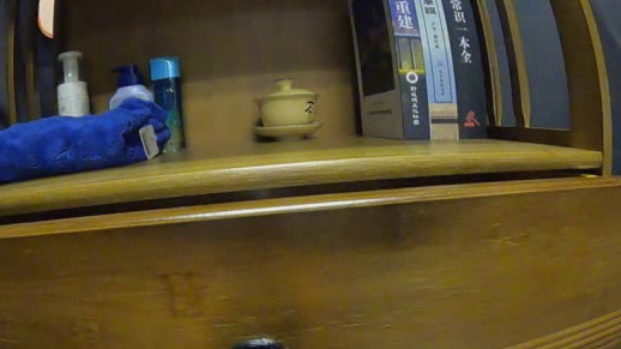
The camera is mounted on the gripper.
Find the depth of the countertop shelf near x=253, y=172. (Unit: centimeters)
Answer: 22.2
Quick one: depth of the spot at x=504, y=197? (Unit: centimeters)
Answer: 17.1
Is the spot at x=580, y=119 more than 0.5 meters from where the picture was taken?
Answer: no
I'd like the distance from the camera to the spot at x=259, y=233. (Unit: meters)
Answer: 0.154
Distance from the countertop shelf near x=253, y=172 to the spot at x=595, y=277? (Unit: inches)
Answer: 8.8
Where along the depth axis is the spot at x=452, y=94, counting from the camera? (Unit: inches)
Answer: 16.0
